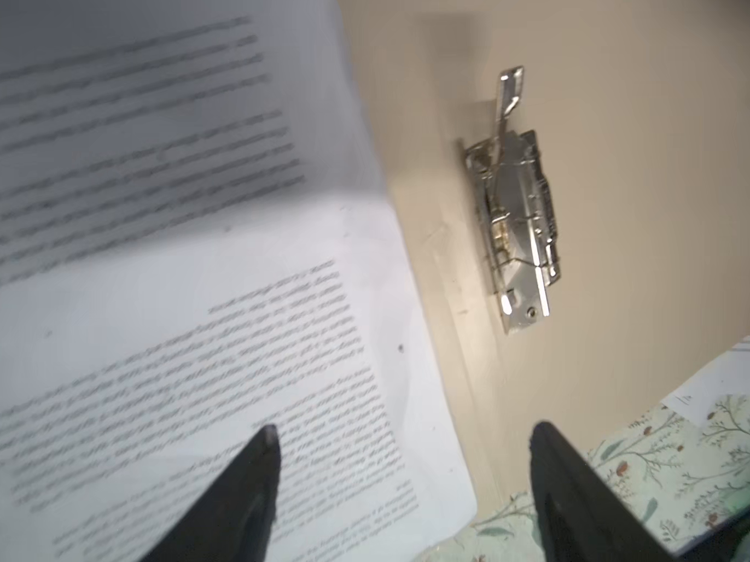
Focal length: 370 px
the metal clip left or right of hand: Right.
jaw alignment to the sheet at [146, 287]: Left: 10 centimetres and up: 1 centimetre.
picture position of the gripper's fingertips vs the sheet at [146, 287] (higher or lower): Lower.
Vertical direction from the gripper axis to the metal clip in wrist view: Up.
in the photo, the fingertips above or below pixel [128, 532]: Above.
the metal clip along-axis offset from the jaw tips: 11 centimetres.
